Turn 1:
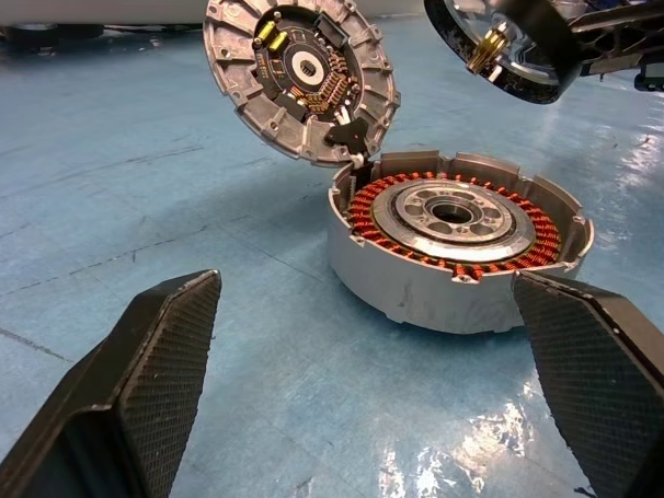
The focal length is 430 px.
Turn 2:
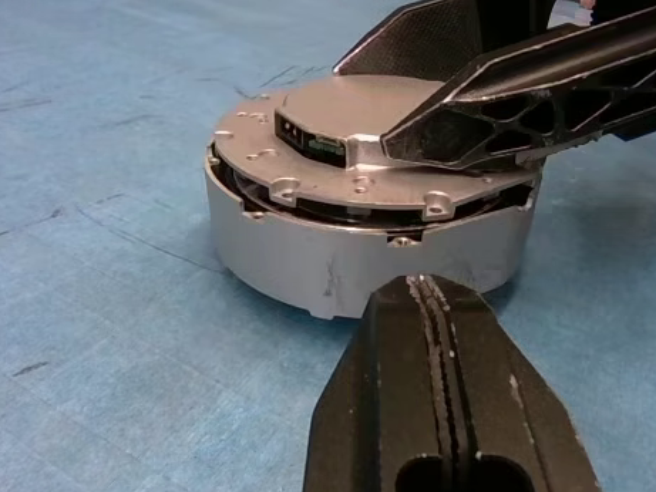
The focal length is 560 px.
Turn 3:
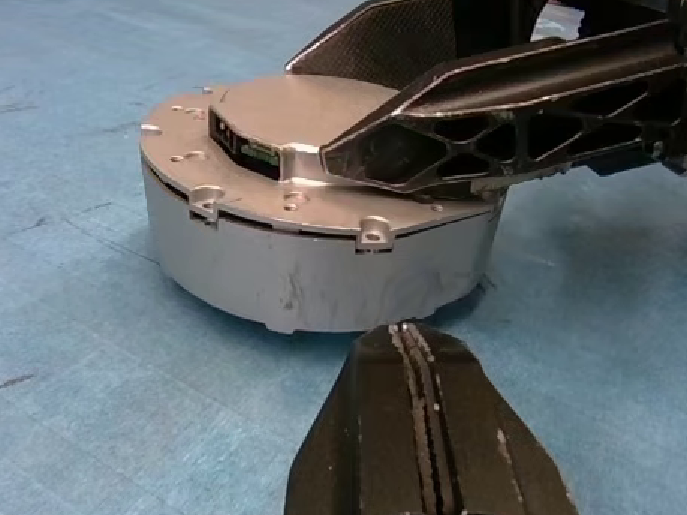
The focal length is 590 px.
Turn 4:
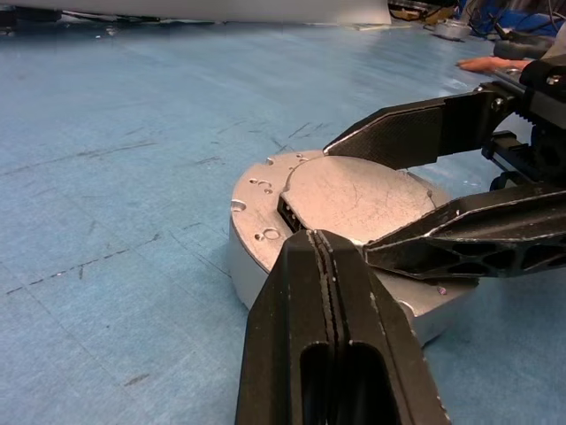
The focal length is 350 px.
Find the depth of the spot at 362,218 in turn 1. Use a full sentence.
The spot at 362,218 in turn 1 lies at roughly 15.9 cm from the camera.
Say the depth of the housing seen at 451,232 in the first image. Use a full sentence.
The image puts the housing seen at 451,232 in the first image at a depth of 14.9 cm.
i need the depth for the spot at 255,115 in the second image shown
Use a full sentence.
The estimated depth of the spot at 255,115 in the second image shown from the camera is 16.5 cm.
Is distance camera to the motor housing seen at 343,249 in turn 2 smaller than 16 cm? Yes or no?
yes
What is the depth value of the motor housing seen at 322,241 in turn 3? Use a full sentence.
The camera's distance to the motor housing seen at 322,241 in turn 3 comes out to 11.7 cm.
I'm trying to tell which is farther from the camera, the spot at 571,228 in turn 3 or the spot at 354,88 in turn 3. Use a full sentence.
Comparing how far the spot at 571,228 in turn 3 and the spot at 354,88 in turn 3 are from the camera, the farther is the spot at 571,228 in turn 3.
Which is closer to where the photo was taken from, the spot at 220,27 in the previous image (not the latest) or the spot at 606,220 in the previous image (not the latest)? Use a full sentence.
Between the spot at 220,27 in the previous image (not the latest) and the spot at 606,220 in the previous image (not the latest), the one closer to the camera is the spot at 606,220 in the previous image (not the latest).
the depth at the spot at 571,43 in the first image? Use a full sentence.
The range from the camera to the spot at 571,43 in the first image is 18.5 cm.
